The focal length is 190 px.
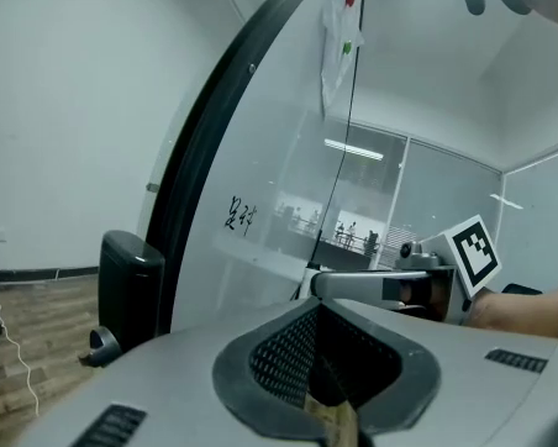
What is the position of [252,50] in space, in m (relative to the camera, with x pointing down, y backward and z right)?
(-0.104, -0.088, -0.021)

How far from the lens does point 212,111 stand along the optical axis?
0.292ft

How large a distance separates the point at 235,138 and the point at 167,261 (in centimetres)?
8.4

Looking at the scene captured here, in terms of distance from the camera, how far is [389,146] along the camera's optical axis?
5.489 feet

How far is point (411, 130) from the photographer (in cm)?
156.6

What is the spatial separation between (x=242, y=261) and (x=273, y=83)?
168mm

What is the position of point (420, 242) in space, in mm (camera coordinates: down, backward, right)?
(26, -179, 164)

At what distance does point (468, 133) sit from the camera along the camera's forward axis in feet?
4.27

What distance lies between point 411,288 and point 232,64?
21.7 cm

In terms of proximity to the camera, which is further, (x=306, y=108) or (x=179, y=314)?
(x=306, y=108)

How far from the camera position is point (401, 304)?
0.464 feet

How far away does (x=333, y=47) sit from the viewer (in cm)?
20.3

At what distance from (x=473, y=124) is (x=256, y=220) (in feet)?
9.03

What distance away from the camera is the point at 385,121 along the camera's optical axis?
166.8 centimetres

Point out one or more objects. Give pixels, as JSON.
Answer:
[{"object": "black bin", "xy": [126, 285]}]

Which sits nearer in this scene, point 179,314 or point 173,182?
point 173,182

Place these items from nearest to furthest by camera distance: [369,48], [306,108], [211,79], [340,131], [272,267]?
1. [211,79]
2. [306,108]
3. [272,267]
4. [340,131]
5. [369,48]

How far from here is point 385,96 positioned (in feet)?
5.43
